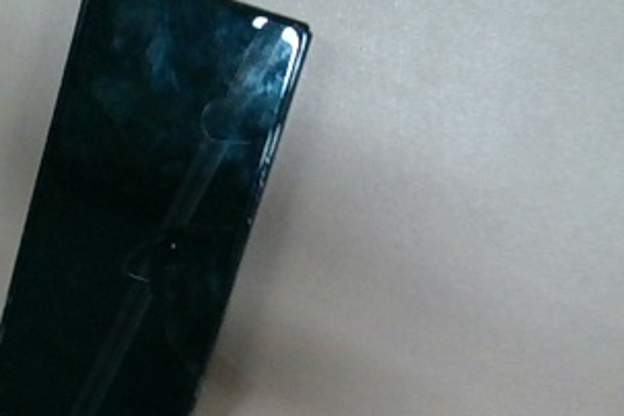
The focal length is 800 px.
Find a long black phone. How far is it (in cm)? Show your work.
Location: (180, 79)
Edge pixels: (36, 184), (241, 246)
Apparent size = √((241 − 36)² + (246 − 184)²) = 214 px
Physical size ≈ 6.6 cm
Distance = focal length × physical size / apparent size = 800 × 6.6 / 214 = 24.7 cm
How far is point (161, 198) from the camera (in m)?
0.244
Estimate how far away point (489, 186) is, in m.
0.264
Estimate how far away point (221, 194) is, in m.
0.242
